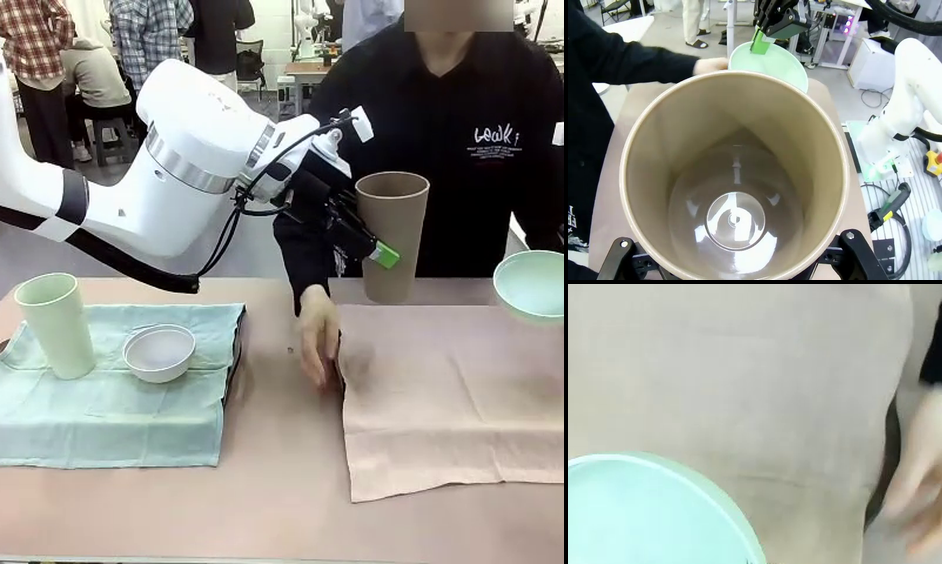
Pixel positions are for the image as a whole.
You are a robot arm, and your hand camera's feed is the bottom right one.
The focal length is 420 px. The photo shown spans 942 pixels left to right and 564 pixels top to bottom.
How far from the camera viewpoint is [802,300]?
376 millimetres

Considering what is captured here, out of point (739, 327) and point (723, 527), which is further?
point (739, 327)

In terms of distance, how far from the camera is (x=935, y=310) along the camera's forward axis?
387 millimetres

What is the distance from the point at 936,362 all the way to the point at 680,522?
0.712ft

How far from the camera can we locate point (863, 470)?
36.8 centimetres

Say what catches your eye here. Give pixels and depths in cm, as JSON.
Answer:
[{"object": "bowl", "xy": [633, 551], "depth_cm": 16.0}]

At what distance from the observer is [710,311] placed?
37.5 centimetres

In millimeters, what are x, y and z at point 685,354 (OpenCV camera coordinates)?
(-62, -63, 374)

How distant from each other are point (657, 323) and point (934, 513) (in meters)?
0.29

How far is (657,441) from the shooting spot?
369 mm

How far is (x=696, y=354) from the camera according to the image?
0.37 meters

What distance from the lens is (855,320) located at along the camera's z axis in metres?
0.37

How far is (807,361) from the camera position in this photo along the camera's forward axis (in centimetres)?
37.6

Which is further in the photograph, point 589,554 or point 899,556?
point 899,556

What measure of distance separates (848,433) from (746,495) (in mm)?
106

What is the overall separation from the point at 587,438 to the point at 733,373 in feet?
0.48

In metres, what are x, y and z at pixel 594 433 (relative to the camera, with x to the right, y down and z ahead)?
(-0.146, 0.006, 0.369)

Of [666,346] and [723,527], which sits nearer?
[723,527]
